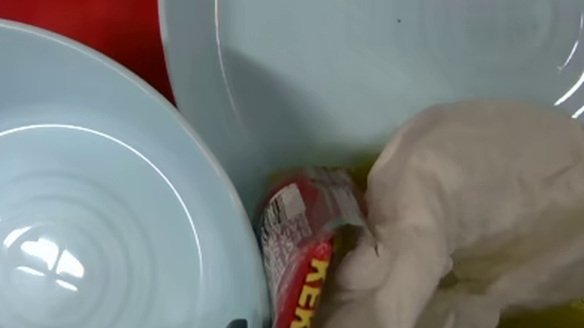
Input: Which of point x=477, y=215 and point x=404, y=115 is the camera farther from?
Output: Point x=404, y=115 is farther.
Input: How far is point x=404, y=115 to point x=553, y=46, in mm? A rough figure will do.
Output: Around 47 mm.
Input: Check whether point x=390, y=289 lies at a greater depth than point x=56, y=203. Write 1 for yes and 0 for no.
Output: 0
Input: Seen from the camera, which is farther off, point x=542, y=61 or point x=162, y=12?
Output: Point x=542, y=61 lies farther out.
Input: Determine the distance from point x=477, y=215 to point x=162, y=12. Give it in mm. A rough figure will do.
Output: Close to 87 mm.
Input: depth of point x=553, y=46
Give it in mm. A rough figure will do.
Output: Roughly 140 mm from the viewpoint.
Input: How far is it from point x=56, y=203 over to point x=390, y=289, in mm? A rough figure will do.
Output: Best guess: 88 mm.
